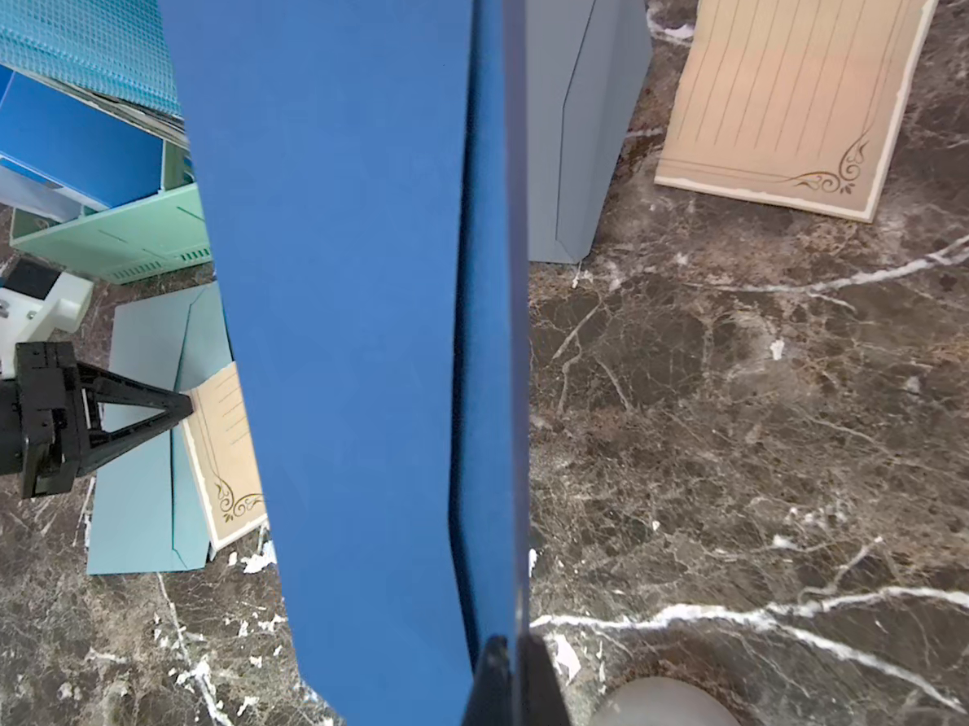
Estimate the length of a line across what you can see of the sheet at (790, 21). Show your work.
Real size ≈ 13.3 cm
Edge pixels: (701, 0), (917, 52)
Size in the image = √((917 − 701)² + (52 − 0)²) = 222 px
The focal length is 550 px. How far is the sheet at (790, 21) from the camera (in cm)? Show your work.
Distance = focal length × real size ÷ size in the image = 550 × 13.3 ÷ 222 = 33.0 cm
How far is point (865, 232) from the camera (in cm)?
31.7
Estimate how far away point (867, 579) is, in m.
0.285
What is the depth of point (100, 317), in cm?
51.4
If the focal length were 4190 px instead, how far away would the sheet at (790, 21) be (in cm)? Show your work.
Distance = focal length × real size ÷ size in the image = 4190 × 13.3 ÷ 222 = 251.0 cm
